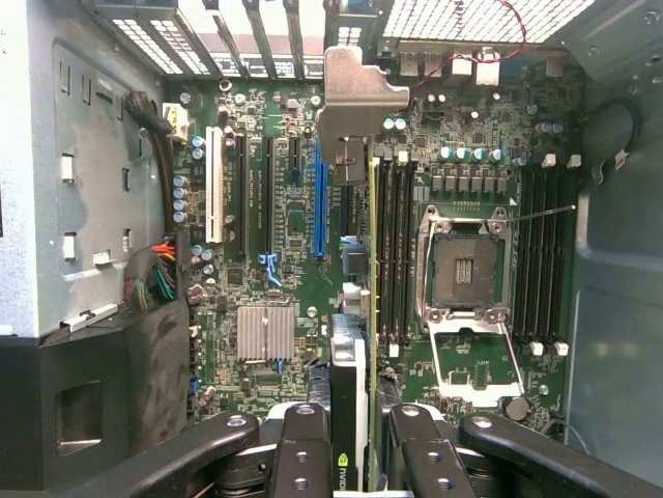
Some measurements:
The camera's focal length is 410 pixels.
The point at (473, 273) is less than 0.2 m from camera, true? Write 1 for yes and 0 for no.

0

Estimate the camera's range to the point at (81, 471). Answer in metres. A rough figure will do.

0.19 m or so.

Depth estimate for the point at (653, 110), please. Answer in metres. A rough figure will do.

Its depth is about 0.26 m.

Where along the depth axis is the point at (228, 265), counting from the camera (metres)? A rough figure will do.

I'd estimate 0.32 m.

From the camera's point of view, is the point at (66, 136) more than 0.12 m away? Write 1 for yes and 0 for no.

1

